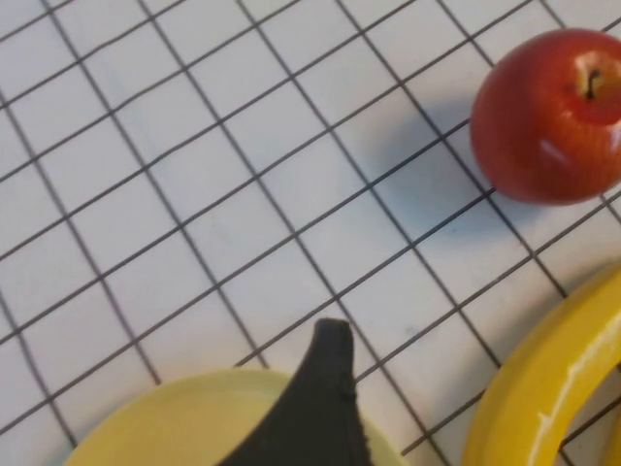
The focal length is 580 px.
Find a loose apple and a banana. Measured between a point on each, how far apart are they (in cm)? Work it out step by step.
Loose apple: at (548, 116), depth ≈ 24.5 cm
Banana: at (543, 380), depth ≈ 25.6 cm
Offset across the image ≈ 11.2 cm
Depth offset = 25.6 - 24.5 = 1.1 cm
Straight-line distance = √(offset across the image² + depth offset²) = √(11.2² + 1.1²) = 11.3 cm
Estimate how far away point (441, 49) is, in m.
0.34
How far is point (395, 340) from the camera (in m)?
0.30
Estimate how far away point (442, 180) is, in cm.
32.0
